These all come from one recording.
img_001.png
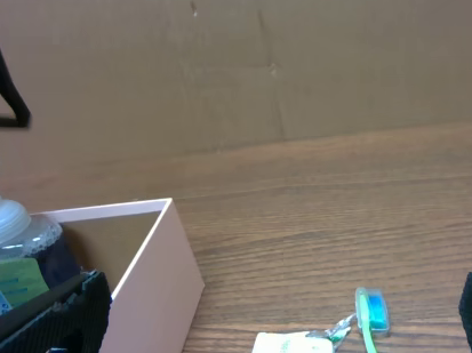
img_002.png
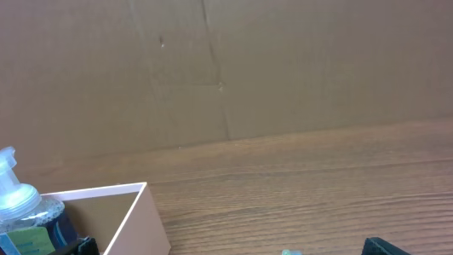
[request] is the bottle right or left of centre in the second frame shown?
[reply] Left
